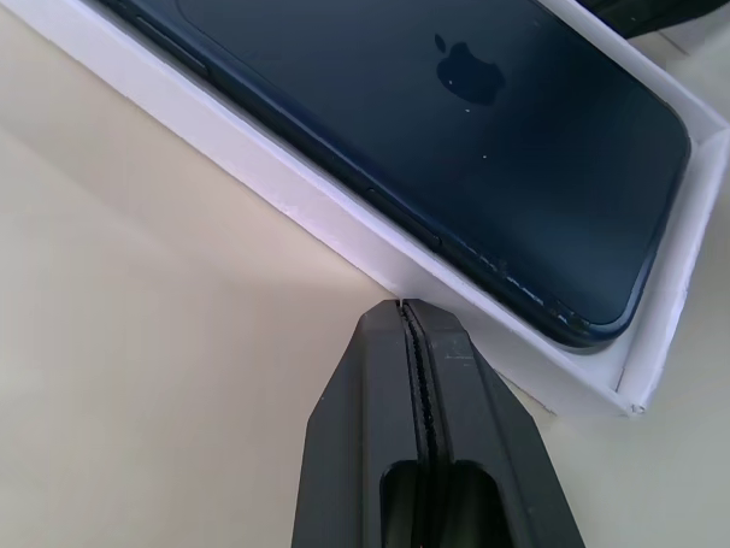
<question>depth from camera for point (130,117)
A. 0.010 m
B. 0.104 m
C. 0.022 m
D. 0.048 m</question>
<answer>B</answer>
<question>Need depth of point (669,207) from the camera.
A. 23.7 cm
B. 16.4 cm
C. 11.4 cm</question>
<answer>C</answer>
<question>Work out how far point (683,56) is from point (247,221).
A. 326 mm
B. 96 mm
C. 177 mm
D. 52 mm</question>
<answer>C</answer>
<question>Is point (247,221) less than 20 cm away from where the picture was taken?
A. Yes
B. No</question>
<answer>A</answer>
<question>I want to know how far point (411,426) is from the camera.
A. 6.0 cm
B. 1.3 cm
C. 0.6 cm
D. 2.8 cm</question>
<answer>A</answer>
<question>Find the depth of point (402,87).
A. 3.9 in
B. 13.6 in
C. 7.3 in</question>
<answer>A</answer>
